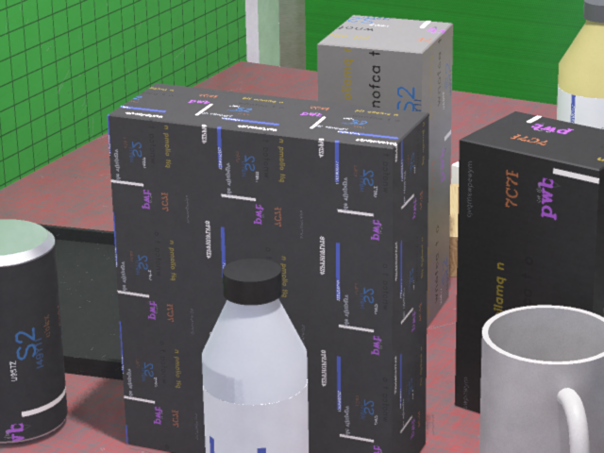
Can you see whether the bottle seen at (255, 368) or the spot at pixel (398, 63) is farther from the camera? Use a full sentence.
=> Measured from the camera, the farther of the bottle seen at (255, 368) and the spot at pixel (398, 63) is the spot at pixel (398, 63).
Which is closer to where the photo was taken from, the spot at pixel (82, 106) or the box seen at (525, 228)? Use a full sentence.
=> Of the spot at pixel (82, 106) and the box seen at (525, 228), the shallower in depth is the box seen at (525, 228).
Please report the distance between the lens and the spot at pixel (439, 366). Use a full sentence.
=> Looking through the camera, the spot at pixel (439, 366) is about 115.9 centimeters away.
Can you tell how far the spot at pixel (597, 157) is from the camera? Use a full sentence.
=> The spot at pixel (597, 157) appears at a camera distance of 101.0 centimeters.
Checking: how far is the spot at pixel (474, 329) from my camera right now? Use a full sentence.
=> From where the picture was taken, the spot at pixel (474, 329) is about 108.0 centimeters away.
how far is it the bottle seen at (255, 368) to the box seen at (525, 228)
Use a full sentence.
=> In the real scene, the bottle seen at (255, 368) and the box seen at (525, 228) are separated by 20.9 centimeters, point to point.
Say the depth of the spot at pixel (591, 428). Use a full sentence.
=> The camera is separated from the spot at pixel (591, 428) by 95.8 centimeters.
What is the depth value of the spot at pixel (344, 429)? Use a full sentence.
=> The z-distance from the camera to the spot at pixel (344, 429) is 100.8 centimeters.
